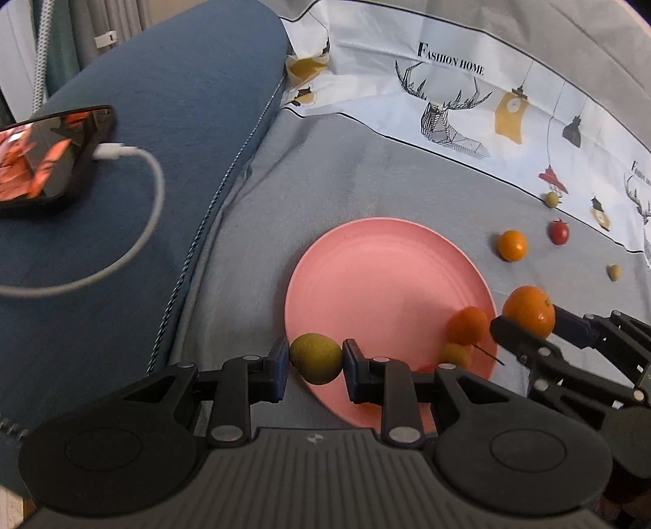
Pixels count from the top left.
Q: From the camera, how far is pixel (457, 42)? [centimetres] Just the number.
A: 36.7
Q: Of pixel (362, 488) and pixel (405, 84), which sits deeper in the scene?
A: pixel (405, 84)
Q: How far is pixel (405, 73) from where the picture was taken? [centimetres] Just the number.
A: 44.3
